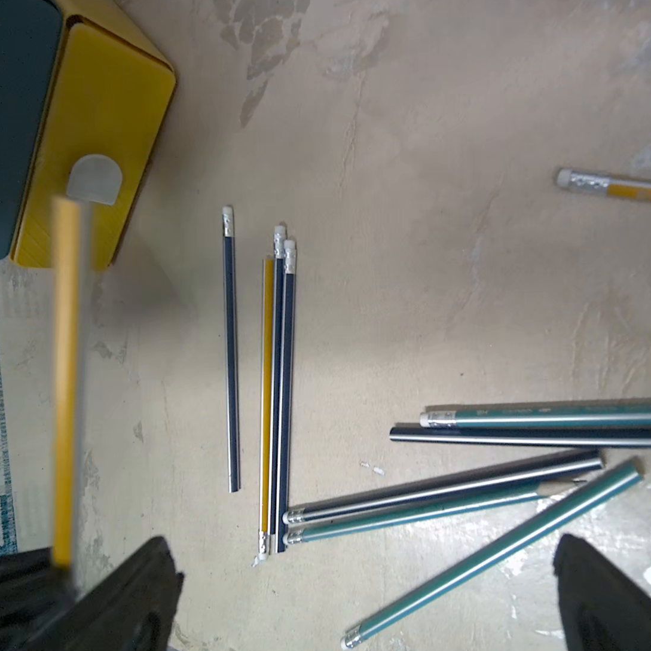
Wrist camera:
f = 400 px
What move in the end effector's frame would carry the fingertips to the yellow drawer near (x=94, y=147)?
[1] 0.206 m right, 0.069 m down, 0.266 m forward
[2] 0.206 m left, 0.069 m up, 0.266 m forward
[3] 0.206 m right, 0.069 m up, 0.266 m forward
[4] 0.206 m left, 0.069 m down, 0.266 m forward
[2] 0.206 m left, 0.069 m up, 0.266 m forward
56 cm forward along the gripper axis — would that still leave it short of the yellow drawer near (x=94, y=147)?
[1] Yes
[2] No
[2] No
